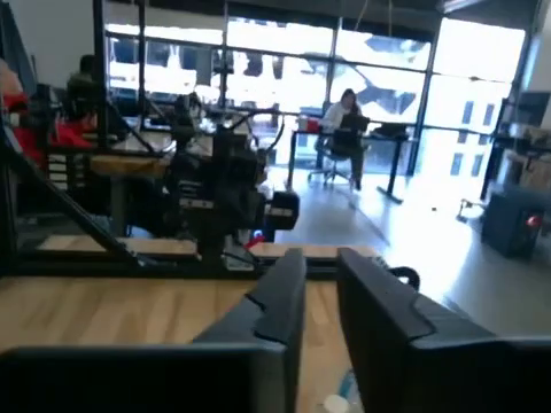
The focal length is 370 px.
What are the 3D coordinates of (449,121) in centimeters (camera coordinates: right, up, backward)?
(222.9, 109.5, -464.7)

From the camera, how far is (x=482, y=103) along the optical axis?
15.003 feet

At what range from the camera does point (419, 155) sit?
473.9 cm

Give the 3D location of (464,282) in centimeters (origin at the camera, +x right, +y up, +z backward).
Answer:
(132.3, -53.4, -254.5)

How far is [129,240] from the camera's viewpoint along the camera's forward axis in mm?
840

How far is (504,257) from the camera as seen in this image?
303.4 centimetres

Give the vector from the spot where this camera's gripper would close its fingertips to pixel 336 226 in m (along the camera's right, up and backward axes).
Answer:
(0.546, -0.163, -3.264)

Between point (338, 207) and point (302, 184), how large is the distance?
797 mm

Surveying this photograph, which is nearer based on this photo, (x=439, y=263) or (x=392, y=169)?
(x=439, y=263)

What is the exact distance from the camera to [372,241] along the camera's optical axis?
3095 millimetres

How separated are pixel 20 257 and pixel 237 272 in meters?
0.396

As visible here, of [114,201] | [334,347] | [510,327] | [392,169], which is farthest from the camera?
[392,169]

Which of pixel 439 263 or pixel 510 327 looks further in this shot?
pixel 439 263

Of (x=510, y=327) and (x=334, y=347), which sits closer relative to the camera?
(x=334, y=347)

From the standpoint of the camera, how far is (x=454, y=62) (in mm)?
4461

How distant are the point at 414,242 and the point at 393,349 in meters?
3.319

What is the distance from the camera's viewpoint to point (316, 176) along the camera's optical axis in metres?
4.619

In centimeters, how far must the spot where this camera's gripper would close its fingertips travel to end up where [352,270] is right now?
2.1

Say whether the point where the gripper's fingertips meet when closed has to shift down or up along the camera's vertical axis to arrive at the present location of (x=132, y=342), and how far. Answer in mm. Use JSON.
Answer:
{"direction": "down", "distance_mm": 175}

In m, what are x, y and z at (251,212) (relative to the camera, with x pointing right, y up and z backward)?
(-0.033, -0.009, -0.548)

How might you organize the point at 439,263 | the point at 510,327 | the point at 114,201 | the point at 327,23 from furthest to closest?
the point at 327,23
the point at 439,263
the point at 510,327
the point at 114,201

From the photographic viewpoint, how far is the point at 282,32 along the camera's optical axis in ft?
14.003

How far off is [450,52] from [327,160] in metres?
2.007

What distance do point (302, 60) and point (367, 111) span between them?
1.013 m

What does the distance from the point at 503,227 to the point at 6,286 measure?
3470mm

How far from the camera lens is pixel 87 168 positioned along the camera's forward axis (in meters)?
1.715

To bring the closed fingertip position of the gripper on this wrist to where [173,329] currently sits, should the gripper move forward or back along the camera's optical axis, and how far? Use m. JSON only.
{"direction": "forward", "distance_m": 0.463}
